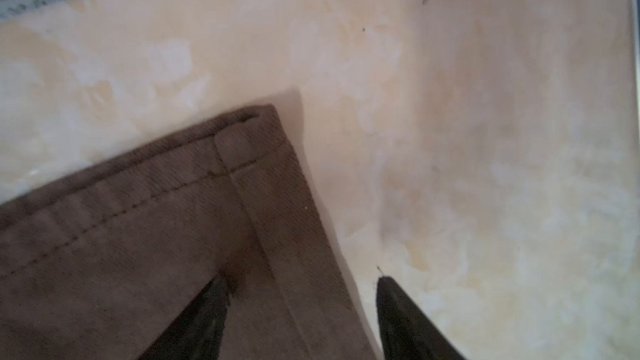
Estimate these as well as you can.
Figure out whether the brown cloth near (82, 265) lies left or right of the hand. Relative to my fingers, the brown cloth near (82, 265) is on my left.
